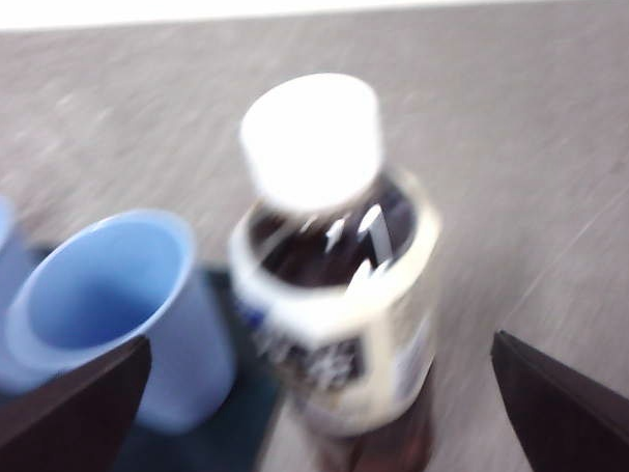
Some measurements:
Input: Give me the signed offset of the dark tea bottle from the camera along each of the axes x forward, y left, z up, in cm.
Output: [11.8, -0.3, -0.3]
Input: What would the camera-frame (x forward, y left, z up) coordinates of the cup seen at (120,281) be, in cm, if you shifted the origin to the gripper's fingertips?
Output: [14.1, 11.4, 0.4]
